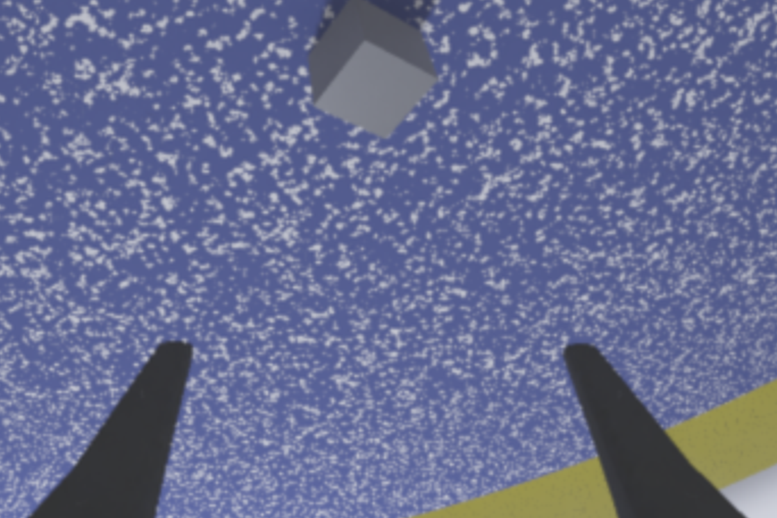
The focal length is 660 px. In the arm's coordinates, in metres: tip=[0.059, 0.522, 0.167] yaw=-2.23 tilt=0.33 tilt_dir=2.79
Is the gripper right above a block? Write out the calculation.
Block: at (371, 69)
Going straight down, the gripper lands at: (327, 19)
Offset right in the image ≈ 0.011 m
Offset up in the image ≈ -0.001 m
Image right, in the arm's axes = (cos(yaw), sin(yaw)) = (cos(-2.23), sin(-2.23)) = (-0.612, -0.790)
Image up, in the arm's axes = (-sin(yaw), cos(yaw)) = (0.790, -0.612)
Move = offset right × image right + offset up × image up = 0.011 × (-0.612, -0.790) + (-0.001) × (0.790, -0.612) = (-0.008, -0.008) m
Goal = tip + move = (0.059, 0.522) + (-0.008, -0.008) = (0.051, 0.514) m
Distance to move = √((-0.008)² + (-0.008)²) = 0.011 m
Lined up (within 0.02 m)? 0.011 < 0.02, so yes
